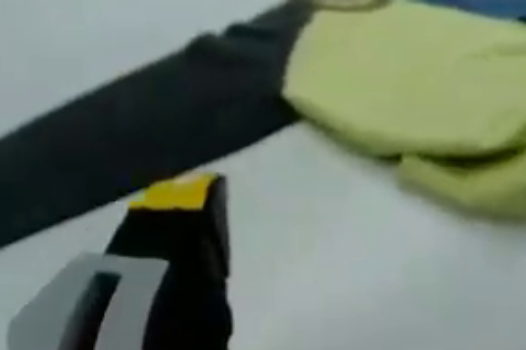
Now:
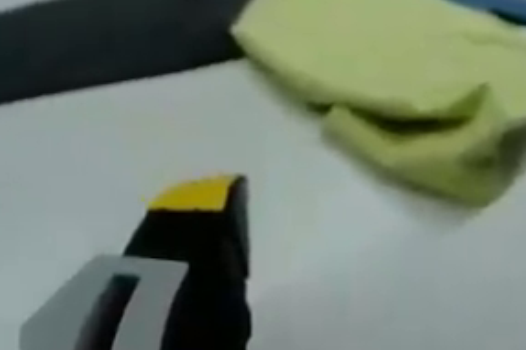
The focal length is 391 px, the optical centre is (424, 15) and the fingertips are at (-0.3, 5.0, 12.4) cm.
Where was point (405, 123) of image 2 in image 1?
[471, 158]
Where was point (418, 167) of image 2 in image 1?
[495, 200]
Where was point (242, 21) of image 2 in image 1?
[289, 81]
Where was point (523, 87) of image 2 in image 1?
out of view
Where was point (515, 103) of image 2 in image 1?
out of view
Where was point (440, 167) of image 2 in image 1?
[515, 197]
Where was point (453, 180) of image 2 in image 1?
out of view
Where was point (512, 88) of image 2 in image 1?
out of view
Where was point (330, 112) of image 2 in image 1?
[401, 162]
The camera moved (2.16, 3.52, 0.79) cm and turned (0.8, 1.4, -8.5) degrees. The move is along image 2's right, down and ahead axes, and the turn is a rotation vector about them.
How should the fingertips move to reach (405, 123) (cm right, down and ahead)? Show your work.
Same point in image 1: (471, 158)
Lens distortion: too large to triangulate
Depth by eye ~ 23.5 cm
Right of the camera ~ -1.2 cm
Down from the camera ~ 6.7 cm
From the fingertips = (right, down, depth) - fingertips = (-1.2, 6.7, 23.5) - (-0.3, 5.0, 12.4) = (-0.9, 1.7, 11.1) cm
Would the fingertips close on that exact spot? no
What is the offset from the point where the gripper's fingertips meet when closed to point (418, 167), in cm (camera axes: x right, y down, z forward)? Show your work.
Same point in image 1: (495, 200)
Lens distortion: too large to triangulate
Depth by eye ~ 20.6 cm
Right of the camera ~ -0.3 cm
Down from the camera ~ 8.5 cm
From the fingertips = (right, down, depth) - fingertips = (-0.3, 8.5, 20.6) - (-0.3, 5.0, 12.4) = (0.0, 3.5, 8.2) cm
Would the fingertips close on that exact spot? no
